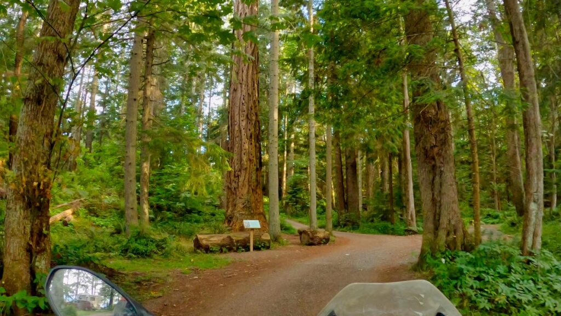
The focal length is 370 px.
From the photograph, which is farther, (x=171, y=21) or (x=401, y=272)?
(x=401, y=272)

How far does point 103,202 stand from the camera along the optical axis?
11203 millimetres

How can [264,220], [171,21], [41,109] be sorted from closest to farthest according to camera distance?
1. [41,109]
2. [171,21]
3. [264,220]

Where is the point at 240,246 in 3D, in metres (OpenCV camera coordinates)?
(-1.30, 2.88, 12.02)

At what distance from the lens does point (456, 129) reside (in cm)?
933

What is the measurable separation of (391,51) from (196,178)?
6.57 m

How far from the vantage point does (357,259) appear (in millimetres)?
10383

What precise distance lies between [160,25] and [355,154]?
17.0 m

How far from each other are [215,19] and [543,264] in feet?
23.9

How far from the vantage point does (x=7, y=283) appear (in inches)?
183

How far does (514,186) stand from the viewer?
16078mm

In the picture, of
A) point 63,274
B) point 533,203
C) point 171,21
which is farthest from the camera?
point 533,203

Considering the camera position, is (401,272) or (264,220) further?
(264,220)

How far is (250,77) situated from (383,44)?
23.8 ft

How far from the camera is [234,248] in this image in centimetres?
1185

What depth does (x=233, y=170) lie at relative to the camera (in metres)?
13.7

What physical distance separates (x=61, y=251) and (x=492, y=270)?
7692 mm

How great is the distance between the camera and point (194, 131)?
20.9 metres

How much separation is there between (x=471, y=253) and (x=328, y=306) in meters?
6.35

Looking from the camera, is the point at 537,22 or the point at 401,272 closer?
the point at 401,272

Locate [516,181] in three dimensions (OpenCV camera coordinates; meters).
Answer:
(10.46, 1.03, 16.25)

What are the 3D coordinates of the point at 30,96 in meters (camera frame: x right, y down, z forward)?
(-3.38, -0.83, 4.96)

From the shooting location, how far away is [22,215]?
4.79 meters
